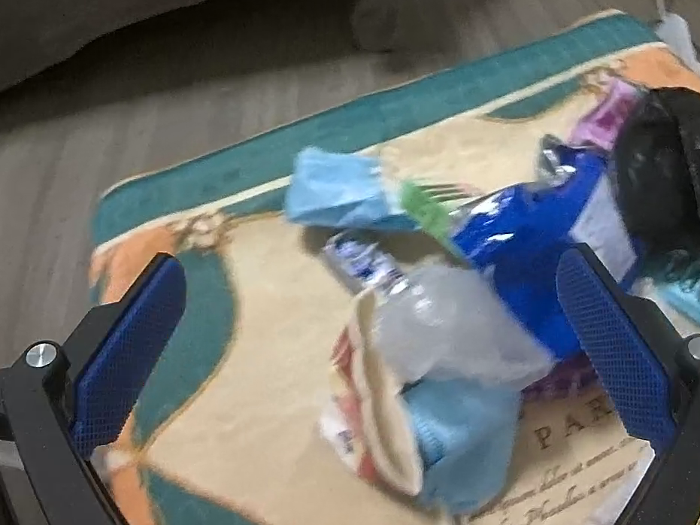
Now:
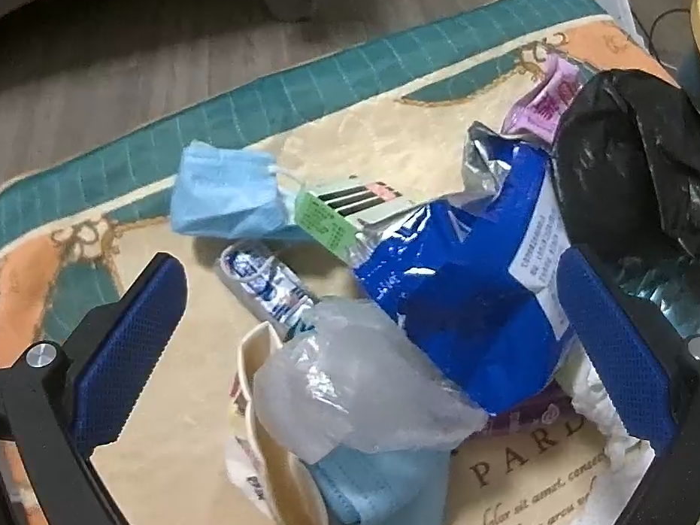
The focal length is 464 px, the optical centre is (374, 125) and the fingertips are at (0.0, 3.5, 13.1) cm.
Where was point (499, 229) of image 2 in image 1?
[565, 203]
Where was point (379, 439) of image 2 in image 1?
[468, 365]
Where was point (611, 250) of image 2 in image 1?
[659, 241]
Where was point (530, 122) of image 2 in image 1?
[593, 135]
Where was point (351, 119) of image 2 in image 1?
[439, 133]
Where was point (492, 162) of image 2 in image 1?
[559, 167]
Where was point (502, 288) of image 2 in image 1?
[566, 246]
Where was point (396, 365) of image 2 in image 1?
[482, 306]
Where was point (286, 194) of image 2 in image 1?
[388, 190]
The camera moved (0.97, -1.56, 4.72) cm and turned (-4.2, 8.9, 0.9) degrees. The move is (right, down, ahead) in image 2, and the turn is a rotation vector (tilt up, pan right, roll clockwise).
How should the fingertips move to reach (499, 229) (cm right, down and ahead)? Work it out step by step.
Same point in image 1: (565, 203)
Lens distortion: large, but it has little effect on this depth
With the camera's turn undone = (565, 203) rotated by (4.2, -8.9, -0.9) degrees = (485, 163)
Parallax in y = 163 - 229 = -66 px
Pixels from centre = 163 - 125 = 38 px
Depth = (focal length · move down - pixels from centre · move ahead) / parallax = (464 · (-1.56) - 38 · 4.72) / (-66) = (-723.84 - 179.36) / (-66) = -903.2 / (-66) = 13.7 cm
Right of the camera ≈ 3.9 cm
Down from the camera ≈ 3.2 cm
Offset = (right, down, depth) - fingertips = (3.9, 3.2, 13.7) - (0.0, 3.5, 13.1) = (3.9, -0.3, 0.6) cm
Would the fingertips close on that exact spot? maybe
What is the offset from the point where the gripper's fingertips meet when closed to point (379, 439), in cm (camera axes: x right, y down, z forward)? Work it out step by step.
Same point in image 1: (468, 365)
Lens distortion: too large to triangulate
Estimated depth ≈ 11.3 cm
Right of the camera ≈ 0.1 cm
Down from the camera ≈ 9.2 cm
Offset = (right, down, depth) - fingertips = (0.1, 9.2, 11.3) - (0.0, 3.5, 13.1) = (0.1, 5.7, -1.8) cm
Would the fingertips close on that exact spot? no
